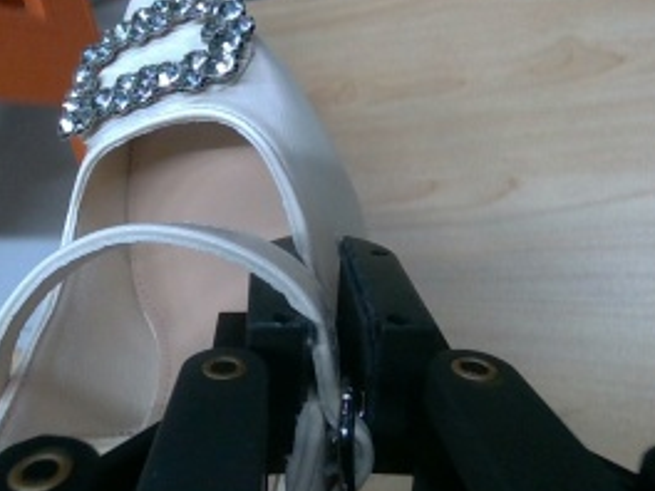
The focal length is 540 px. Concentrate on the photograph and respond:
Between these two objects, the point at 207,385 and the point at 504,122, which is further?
the point at 504,122

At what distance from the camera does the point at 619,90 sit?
9.94 inches

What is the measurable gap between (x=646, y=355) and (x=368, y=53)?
192mm

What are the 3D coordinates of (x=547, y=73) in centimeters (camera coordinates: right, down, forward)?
(10.0, -8.0, 26.5)

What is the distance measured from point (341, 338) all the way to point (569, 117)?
20.2 cm

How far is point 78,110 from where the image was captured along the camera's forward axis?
15.7 centimetres

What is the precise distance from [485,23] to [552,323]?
0.520 ft

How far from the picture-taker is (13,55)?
23.7 centimetres

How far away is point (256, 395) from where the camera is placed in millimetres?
67

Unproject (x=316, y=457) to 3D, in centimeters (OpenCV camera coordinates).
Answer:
(-0.2, 3.3, 8.3)

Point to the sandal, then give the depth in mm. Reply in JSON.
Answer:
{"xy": [204, 197], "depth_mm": 154}

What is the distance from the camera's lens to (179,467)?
5.4 centimetres

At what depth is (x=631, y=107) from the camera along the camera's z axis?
248mm

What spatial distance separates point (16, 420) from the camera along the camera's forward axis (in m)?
0.10

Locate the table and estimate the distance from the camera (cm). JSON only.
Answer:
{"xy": [581, 150], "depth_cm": 24.4}

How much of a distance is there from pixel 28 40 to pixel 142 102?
0.14 metres

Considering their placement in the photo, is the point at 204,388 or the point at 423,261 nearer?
the point at 204,388

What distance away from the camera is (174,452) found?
0.182ft

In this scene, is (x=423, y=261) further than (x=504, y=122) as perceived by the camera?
No
